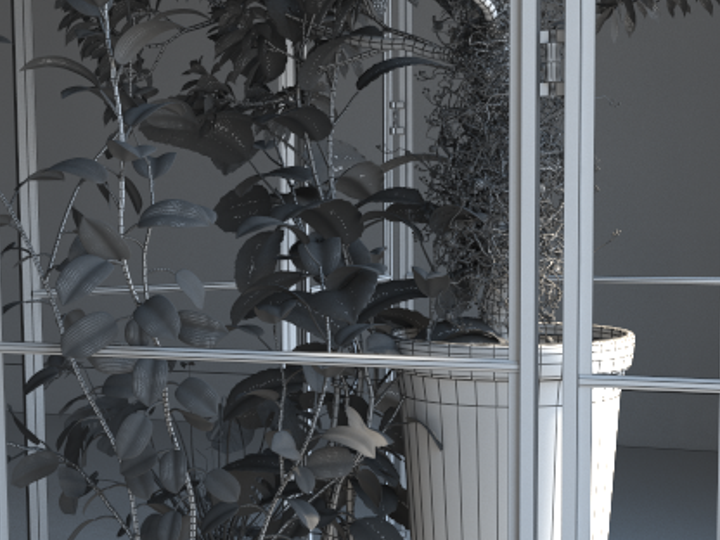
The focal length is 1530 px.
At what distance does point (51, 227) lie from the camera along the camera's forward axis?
385 inches

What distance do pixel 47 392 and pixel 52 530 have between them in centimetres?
349

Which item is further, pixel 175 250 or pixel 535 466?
pixel 175 250

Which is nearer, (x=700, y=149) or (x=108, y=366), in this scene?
(x=108, y=366)

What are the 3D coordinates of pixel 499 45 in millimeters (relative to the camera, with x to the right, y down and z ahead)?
(314, -505, 3514)

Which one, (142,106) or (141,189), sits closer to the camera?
(142,106)

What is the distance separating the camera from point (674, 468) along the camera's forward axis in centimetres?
782

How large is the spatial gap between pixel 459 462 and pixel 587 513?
85 cm

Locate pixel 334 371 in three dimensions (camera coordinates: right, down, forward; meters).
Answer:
(-0.05, 0.22, 3.25)

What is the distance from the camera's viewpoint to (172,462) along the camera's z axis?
125 inches

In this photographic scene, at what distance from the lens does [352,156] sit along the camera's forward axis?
429cm

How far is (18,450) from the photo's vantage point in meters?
8.44

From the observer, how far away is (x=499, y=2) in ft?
11.6

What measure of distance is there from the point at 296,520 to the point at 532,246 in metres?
1.31

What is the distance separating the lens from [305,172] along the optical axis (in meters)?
3.91

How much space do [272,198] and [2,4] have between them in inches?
235

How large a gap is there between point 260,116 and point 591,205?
4.13 feet

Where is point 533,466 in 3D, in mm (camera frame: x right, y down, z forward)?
(296, 335, 2608)

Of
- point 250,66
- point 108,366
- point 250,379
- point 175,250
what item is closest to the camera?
point 108,366

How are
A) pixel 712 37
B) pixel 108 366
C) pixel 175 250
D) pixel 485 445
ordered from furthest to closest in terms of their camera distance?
pixel 175 250 > pixel 712 37 > pixel 485 445 > pixel 108 366

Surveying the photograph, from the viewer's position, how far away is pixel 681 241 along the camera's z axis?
832cm

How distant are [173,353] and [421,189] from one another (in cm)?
606

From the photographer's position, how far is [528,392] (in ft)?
8.55
